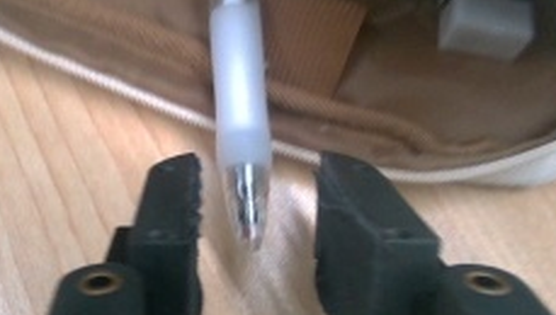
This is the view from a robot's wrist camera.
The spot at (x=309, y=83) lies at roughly 0.124 m from the camera.
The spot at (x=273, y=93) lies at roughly 0.123 m from the camera.
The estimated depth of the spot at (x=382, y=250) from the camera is 0.071 m.
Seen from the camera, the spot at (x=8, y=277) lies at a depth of 0.114 m.
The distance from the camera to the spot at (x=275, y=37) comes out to 0.124 m.
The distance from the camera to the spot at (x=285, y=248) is 0.121 m.
